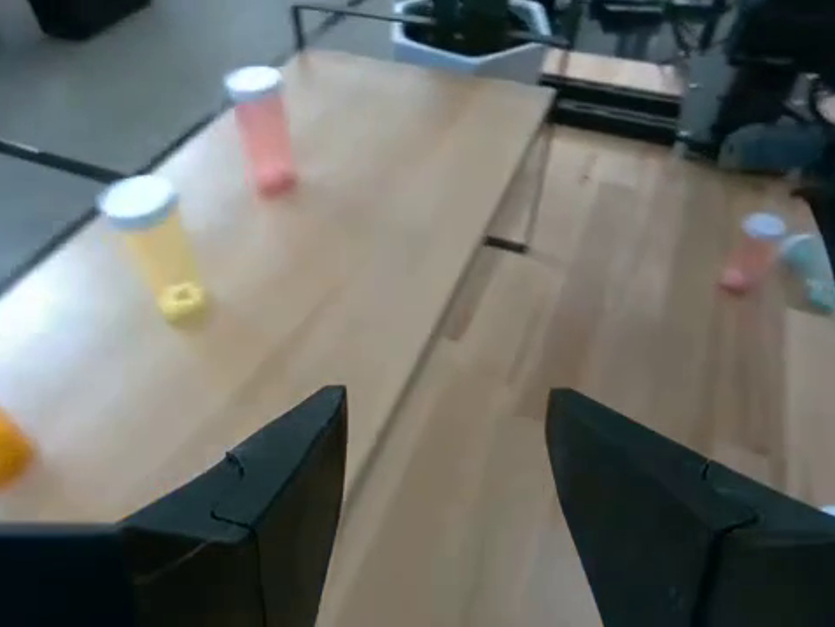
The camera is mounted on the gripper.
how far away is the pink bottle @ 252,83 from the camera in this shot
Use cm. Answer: around 27.4 centimeters
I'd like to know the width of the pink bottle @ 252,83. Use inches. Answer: around 0.9 inches
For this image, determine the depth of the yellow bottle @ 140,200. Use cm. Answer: around 21.3 centimeters
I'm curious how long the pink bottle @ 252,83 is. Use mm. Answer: around 64 millimeters
